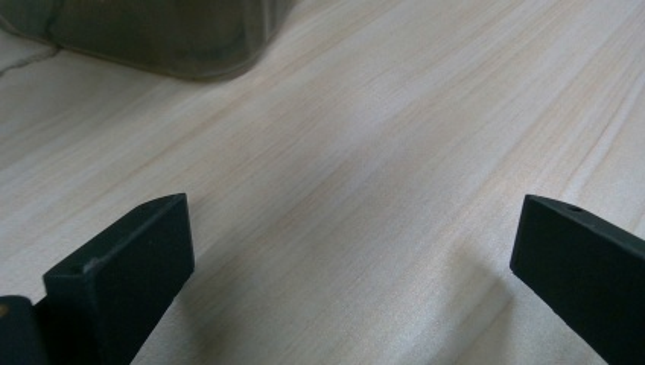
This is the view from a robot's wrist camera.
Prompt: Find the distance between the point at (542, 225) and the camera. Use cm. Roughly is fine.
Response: 8 centimetres.

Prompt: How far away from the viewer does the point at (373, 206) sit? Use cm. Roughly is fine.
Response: 11 centimetres.

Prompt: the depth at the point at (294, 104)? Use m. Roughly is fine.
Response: 0.13 metres.

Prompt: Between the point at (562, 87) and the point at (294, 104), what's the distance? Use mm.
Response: 114 millimetres.

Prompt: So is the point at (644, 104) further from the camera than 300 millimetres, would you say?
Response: No.

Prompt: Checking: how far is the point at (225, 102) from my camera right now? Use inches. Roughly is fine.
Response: 5 inches.

